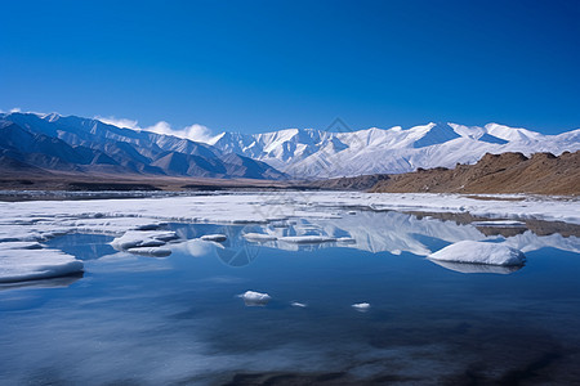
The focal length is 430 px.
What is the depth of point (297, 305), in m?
8.570
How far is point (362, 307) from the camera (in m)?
8.273
